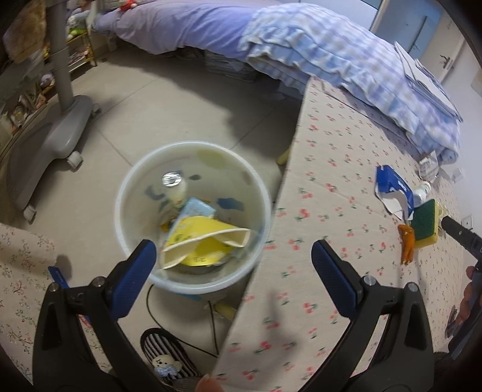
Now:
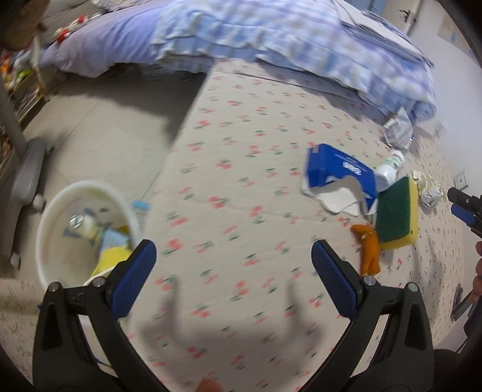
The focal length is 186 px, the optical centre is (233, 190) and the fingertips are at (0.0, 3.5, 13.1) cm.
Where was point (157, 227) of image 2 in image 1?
[291, 197]
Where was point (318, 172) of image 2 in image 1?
[386, 183]
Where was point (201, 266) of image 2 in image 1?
[322, 232]
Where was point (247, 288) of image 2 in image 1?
[347, 253]
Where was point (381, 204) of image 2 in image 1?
[415, 215]
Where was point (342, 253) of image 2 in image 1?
[392, 243]
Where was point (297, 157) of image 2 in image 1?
[370, 170]
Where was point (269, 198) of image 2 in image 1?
[358, 193]
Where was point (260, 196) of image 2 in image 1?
[353, 190]
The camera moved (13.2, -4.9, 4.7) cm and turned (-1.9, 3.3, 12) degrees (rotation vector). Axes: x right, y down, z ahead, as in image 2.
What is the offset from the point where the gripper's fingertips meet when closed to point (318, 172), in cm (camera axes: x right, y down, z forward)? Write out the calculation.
In image 1: (386, 183)
Lens distortion: too large to triangulate
Depth by eye ≈ 19.6 cm
Right of the camera ≈ 9.7 cm
Down from the camera ≈ -2.0 cm
Offset = (right, down, depth) - fingertips = (9.7, -2.0, 19.6) - (0.0, 3.5, 13.1) = (9.7, -5.5, 6.5) cm
Between the fingers? no
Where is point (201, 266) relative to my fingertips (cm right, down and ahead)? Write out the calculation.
In image 1: (322, 232)
Lens distortion: too large to triangulate
Depth by eye ≈ 16.2 cm
Right of the camera ≈ -3.0 cm
Down from the camera ≈ 7.1 cm
Offset = (right, down, depth) - fingertips = (-3.0, 7.1, 16.2) - (0.0, 3.5, 13.1) = (-3.0, 3.6, 3.1) cm
Between the fingers? no
